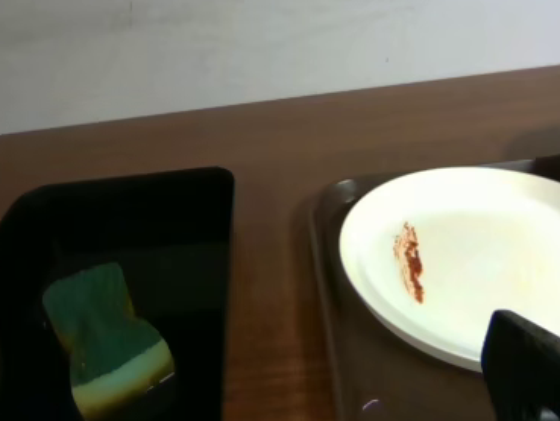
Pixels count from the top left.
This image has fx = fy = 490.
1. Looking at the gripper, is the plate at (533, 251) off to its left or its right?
My answer: right.
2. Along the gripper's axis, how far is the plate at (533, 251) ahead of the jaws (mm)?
Around 203 millimetres forward.
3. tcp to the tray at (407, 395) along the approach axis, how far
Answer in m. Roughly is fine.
It's 0.11 metres.
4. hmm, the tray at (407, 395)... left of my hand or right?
Should be right.
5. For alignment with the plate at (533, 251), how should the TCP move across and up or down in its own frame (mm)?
Move the gripper 196 millimetres right and 126 millimetres down.
